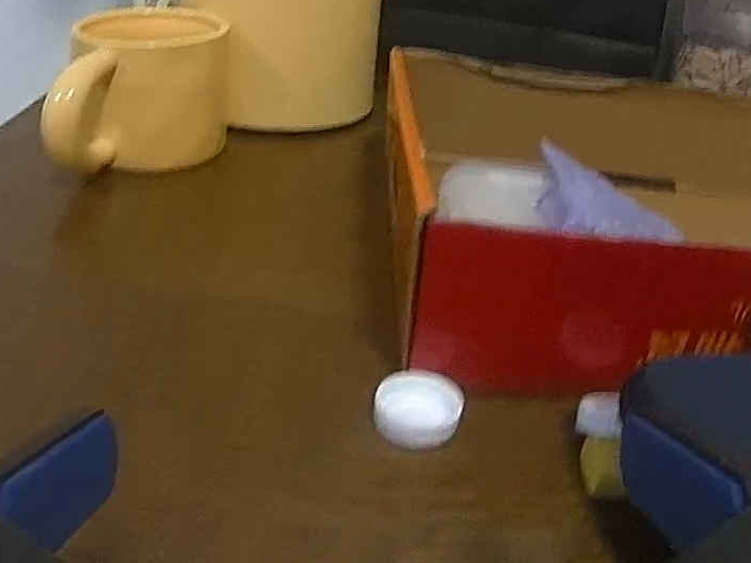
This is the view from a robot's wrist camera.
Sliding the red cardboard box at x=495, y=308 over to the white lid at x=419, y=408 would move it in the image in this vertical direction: down.
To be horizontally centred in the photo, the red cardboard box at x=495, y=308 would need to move left.
